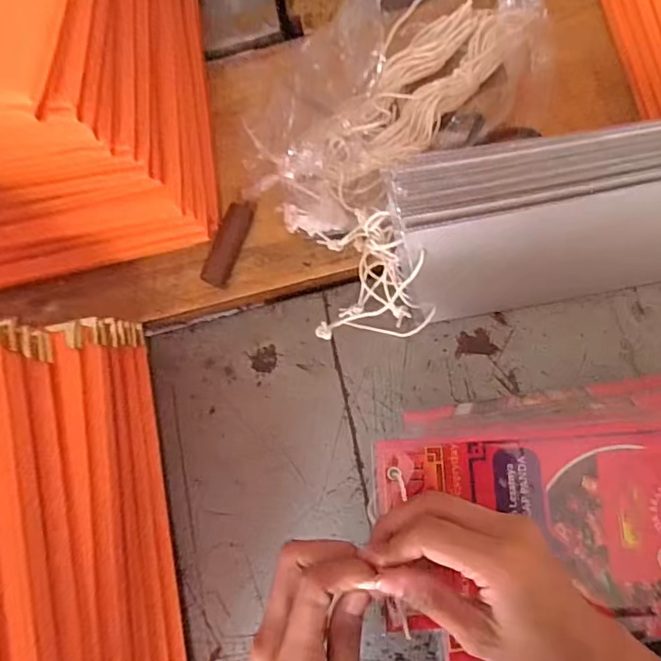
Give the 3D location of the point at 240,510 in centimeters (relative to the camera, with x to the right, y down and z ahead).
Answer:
(-6.5, 13.9, 40.2)

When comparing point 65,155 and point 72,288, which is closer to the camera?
point 65,155

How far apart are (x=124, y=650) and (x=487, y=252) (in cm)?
35.6

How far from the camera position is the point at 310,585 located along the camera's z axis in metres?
0.234

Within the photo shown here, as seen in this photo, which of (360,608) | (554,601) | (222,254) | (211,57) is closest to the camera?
(554,601)

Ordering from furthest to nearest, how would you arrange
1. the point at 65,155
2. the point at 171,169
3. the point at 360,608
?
the point at 171,169 → the point at 65,155 → the point at 360,608

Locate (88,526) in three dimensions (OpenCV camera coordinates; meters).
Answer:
(-0.139, 0.117, 0.326)

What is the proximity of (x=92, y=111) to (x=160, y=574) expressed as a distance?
0.298m

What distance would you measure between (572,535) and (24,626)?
0.927ft

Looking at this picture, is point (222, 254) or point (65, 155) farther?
point (222, 254)

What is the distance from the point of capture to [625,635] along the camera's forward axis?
23.0 centimetres

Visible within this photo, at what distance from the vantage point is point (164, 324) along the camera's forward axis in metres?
0.442

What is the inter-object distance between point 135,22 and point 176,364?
0.235 meters

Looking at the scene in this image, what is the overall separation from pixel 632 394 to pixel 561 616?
156 millimetres

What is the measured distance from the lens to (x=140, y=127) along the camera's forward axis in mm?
354

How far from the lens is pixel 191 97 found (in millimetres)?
444

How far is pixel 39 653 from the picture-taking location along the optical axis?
272mm

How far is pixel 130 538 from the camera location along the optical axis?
0.360 m

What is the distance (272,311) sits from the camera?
1.413 feet

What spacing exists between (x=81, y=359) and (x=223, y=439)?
118 millimetres

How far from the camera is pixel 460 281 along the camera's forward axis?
1.266ft

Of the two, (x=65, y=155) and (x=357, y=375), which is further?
(x=357, y=375)

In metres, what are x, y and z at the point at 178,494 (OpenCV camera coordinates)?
(-0.112, 0.127, 0.412)
